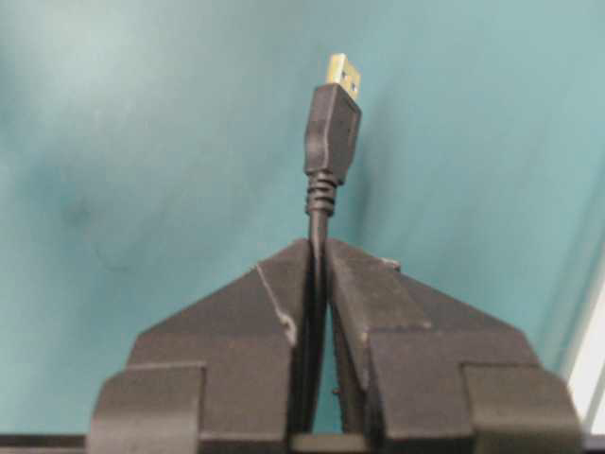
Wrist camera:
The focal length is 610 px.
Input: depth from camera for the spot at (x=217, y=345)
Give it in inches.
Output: The spot at (x=217, y=345) sits about 3.0 in away.
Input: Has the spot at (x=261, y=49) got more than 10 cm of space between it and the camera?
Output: yes
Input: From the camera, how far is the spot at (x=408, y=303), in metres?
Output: 0.095 m or so.
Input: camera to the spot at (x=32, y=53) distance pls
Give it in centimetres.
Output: 19.0 cm, roughly.
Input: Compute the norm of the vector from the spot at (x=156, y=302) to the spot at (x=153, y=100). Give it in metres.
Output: 0.064 m or so.
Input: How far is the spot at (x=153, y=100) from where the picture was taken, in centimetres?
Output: 19.5 cm from the camera.
